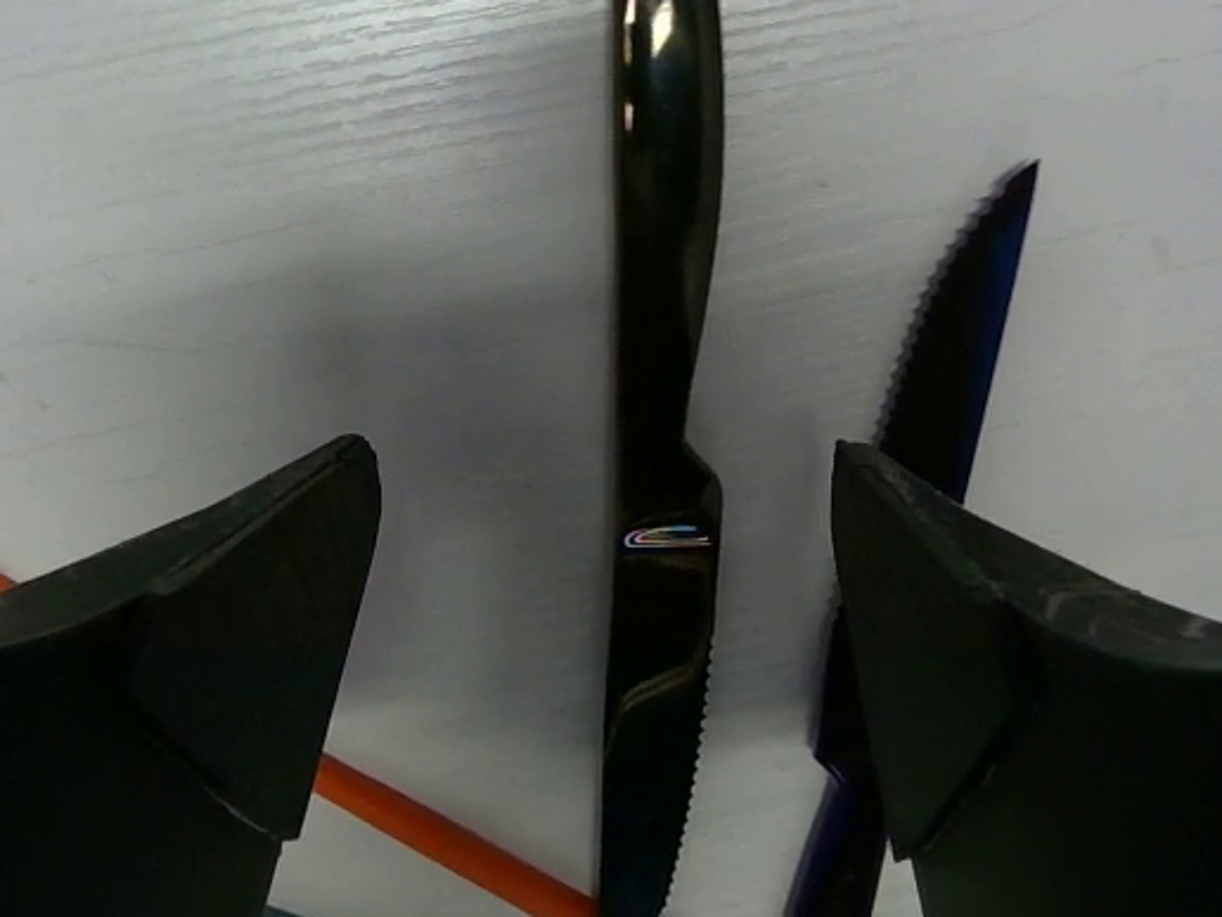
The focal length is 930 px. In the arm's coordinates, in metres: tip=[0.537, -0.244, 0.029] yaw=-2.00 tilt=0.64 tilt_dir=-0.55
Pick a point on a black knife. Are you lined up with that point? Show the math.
Black knife: at (661, 254)
Where the gripper would land if lowered vertically: (597, 441)
Offset right in the picture: about 0.011 m
Offset up in the picture: about 0.032 m
Picture right, in the arm's axes = (cos(yaw), sin(yaw)) = (cos(-2.00), sin(-2.00)) = (-0.416, -0.909)
Picture up, in the arm's axes = (-sin(yaw), cos(yaw)) = (0.909, -0.416)
Move = offset right * picture right + offset up * picture up = 0.011 * (-0.416, -0.909) + 0.032 * (0.909, -0.416) = (0.025, -0.023) m
New position = tip + move = (0.537, -0.244) + (0.025, -0.023) = (0.562, -0.267) m
Length of the move = sqrt(0.025^2 + (-0.023)^2) = 0.034 m
Lined up (within 0.02 m)? 0.034 >= 0.02, so no
